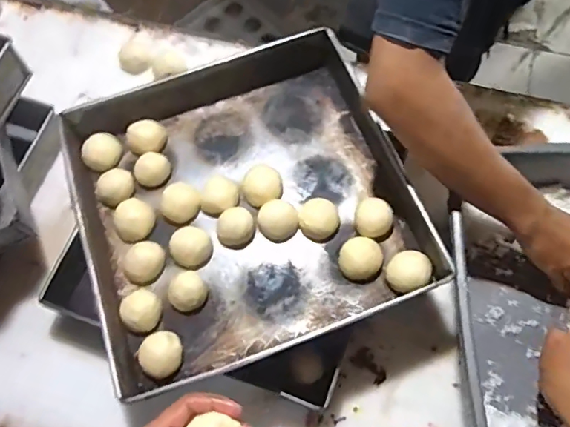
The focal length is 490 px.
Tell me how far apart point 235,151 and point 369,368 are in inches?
14.44

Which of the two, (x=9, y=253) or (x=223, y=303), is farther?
(x=9, y=253)

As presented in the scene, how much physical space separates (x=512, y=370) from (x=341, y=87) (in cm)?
47.9

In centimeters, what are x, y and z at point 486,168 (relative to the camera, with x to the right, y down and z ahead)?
(23.7, -5.3, 57.4)

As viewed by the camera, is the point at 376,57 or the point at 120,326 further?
the point at 120,326

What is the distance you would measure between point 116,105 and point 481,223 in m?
0.566

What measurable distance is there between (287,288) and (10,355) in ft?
1.385

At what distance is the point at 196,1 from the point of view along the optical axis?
2382 mm

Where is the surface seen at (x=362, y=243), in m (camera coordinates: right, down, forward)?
(0.103, 0.040, 0.645)

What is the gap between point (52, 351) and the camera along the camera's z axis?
0.709 meters

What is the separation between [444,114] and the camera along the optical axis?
1.792 feet

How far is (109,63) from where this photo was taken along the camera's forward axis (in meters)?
0.955

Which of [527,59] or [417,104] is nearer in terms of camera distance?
[417,104]

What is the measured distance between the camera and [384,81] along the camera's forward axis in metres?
0.531

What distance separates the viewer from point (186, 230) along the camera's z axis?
25.68 inches

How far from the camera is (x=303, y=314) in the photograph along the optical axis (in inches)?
25.15

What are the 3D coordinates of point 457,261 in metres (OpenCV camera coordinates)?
(0.212, 0.059, 0.598)

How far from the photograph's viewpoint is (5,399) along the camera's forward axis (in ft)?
2.265

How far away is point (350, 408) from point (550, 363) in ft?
0.832

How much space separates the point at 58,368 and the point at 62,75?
538mm

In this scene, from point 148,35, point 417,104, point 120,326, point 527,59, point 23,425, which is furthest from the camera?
point 527,59

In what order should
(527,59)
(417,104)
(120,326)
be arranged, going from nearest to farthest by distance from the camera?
(417,104)
(120,326)
(527,59)

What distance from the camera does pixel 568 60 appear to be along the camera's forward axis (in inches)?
79.42
